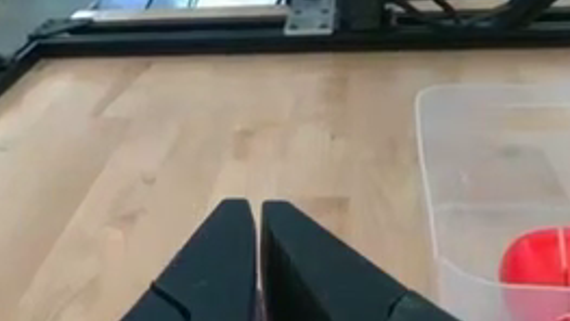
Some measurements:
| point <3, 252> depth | 44.5 centimetres |
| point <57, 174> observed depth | 53.4 centimetres |
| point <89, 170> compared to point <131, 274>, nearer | point <131, 274> |
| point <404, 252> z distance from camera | 43.7 centimetres |
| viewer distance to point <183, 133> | 58.8 centimetres |
